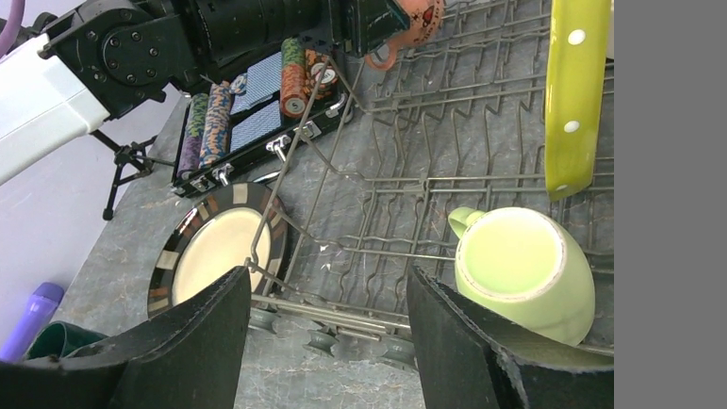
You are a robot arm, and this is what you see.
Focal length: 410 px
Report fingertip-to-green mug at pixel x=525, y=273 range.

The gap is 12.4 cm.

